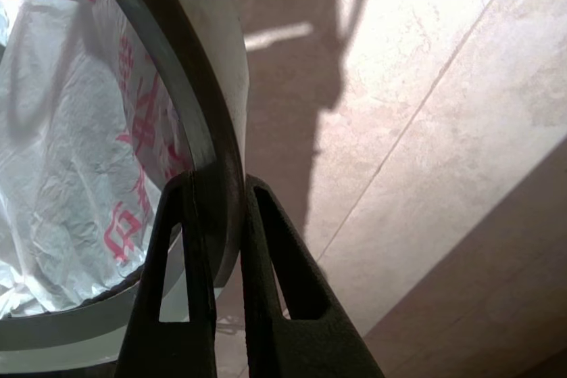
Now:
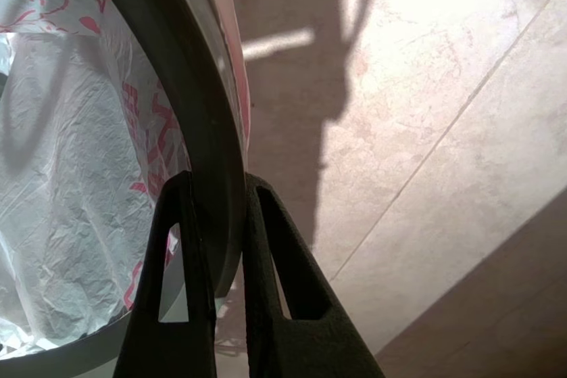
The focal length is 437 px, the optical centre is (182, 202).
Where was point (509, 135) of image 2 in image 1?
[483, 108]
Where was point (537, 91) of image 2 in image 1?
[506, 63]
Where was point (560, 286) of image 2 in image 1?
[546, 259]
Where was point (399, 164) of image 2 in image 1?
[378, 139]
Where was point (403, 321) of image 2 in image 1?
[394, 297]
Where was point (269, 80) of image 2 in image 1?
[246, 59]
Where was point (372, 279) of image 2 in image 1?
[359, 255]
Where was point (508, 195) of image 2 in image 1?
[487, 168]
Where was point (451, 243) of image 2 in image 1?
[435, 217]
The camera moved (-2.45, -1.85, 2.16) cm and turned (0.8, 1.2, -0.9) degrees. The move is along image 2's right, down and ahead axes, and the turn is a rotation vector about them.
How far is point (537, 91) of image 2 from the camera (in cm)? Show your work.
Same point in image 1: (506, 63)
Lens distortion: too large to triangulate
Depth by eye ≈ 38.8 cm
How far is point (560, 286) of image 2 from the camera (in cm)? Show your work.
Same point in image 1: (546, 259)
Lens distortion: too large to triangulate
Depth by eye ≈ 59.5 cm
